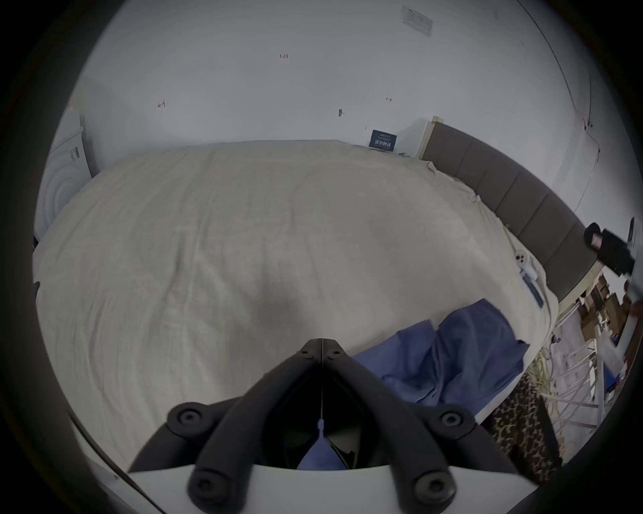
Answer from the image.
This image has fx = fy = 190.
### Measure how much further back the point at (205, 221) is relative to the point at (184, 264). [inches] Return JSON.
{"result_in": 2.8}

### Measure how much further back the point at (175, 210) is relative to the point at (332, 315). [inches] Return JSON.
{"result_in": 3.1}

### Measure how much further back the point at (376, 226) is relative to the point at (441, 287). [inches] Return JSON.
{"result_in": 3.3}

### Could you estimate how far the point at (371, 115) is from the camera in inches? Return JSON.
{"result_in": 34.1}

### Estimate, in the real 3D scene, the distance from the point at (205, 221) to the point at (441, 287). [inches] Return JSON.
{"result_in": 18.4}

